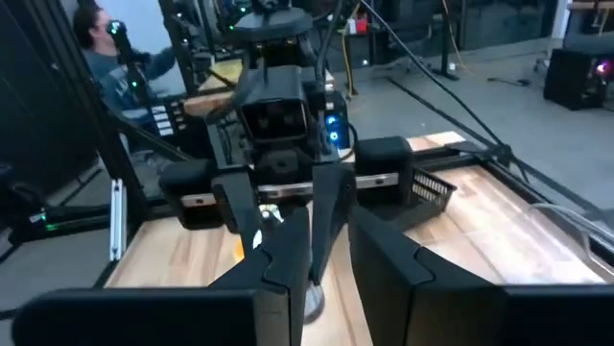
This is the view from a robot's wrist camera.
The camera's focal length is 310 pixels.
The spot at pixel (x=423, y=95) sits 3.65 m from the camera.
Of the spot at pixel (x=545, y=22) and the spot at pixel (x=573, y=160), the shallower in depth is the spot at pixel (x=573, y=160).
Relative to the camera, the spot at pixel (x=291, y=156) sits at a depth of 0.23 m.
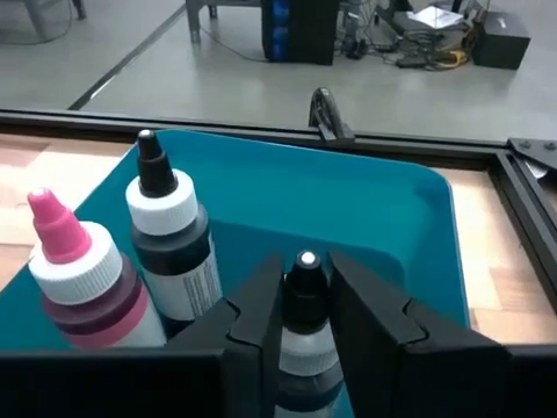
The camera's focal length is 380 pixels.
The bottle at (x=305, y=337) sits 0.11 m from the camera.
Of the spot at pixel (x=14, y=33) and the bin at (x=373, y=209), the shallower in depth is the bin at (x=373, y=209).
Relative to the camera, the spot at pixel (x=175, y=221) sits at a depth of 0.15 m.
